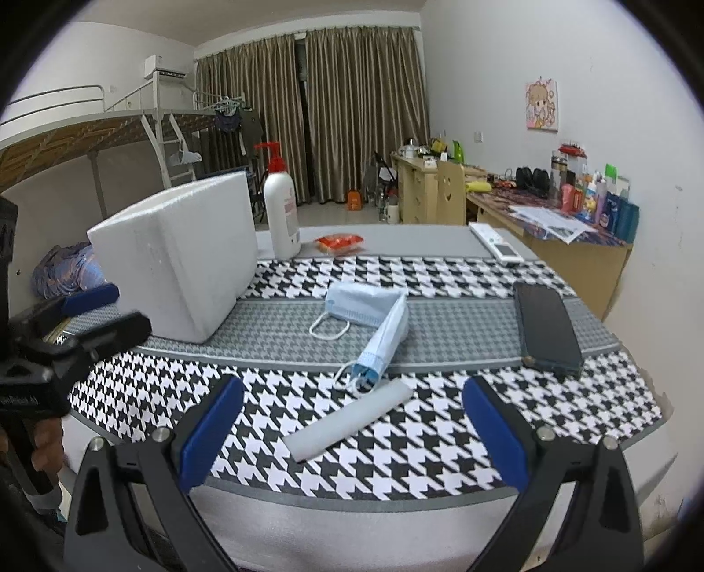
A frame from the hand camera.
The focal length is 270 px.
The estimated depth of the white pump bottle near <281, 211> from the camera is 396 millimetres.
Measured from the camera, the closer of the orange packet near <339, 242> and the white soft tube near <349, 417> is the white soft tube.
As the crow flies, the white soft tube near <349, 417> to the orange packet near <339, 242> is 306 millimetres.
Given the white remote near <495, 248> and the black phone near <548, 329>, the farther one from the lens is the white remote.
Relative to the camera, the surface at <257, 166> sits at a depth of 3382 millimetres.
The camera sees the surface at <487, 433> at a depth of 82 millimetres.
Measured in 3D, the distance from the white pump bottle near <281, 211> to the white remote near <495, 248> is 362 millimetres.
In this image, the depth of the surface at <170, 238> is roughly 207 millimetres.
